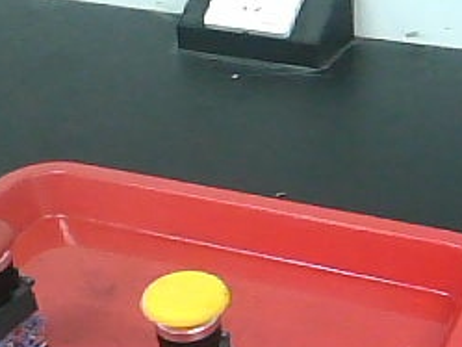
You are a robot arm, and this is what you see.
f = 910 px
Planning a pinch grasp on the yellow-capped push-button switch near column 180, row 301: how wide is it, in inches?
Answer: Around 1.5 inches
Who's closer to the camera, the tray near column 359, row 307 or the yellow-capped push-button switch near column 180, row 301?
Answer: The yellow-capped push-button switch
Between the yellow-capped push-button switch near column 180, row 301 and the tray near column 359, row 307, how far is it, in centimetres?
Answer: Around 14.6 centimetres
